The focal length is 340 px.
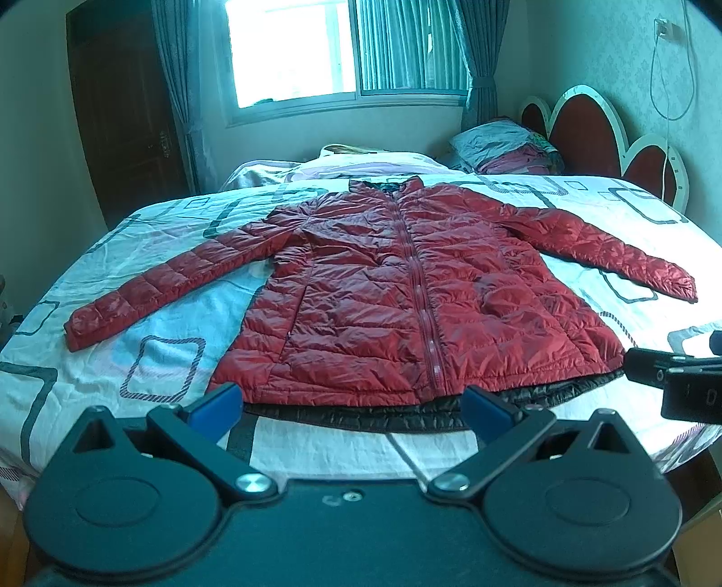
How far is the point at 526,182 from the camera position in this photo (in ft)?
2.73

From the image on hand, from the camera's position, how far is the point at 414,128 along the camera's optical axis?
197.3 cm

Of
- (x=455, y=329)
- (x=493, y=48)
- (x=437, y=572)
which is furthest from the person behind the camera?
(x=493, y=48)

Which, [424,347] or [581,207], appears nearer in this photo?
[424,347]

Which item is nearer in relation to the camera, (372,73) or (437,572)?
(437,572)

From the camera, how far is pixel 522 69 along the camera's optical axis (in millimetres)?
1652

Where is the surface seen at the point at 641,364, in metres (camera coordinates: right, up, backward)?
(0.145, -0.029, -0.124)

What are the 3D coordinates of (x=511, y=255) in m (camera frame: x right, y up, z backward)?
(0.248, 0.083, -0.492)

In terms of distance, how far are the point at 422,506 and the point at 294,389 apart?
277 mm

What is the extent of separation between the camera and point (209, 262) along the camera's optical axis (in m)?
0.55

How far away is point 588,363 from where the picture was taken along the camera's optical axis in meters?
0.30

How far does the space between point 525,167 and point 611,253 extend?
3.949 feet

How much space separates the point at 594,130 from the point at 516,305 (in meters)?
1.56

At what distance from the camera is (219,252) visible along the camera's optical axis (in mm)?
570

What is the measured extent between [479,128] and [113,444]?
2.19m

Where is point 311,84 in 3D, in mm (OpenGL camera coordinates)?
(-293, 1480, -1876)

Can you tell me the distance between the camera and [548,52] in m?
1.40

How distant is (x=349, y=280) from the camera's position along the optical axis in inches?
18.13

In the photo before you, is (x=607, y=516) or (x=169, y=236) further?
(x=169, y=236)

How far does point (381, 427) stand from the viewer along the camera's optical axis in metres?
0.29

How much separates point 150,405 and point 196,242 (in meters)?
0.42

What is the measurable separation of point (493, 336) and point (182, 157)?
2259 millimetres

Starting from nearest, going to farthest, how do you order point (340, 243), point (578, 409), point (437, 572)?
point (437, 572) < point (578, 409) < point (340, 243)
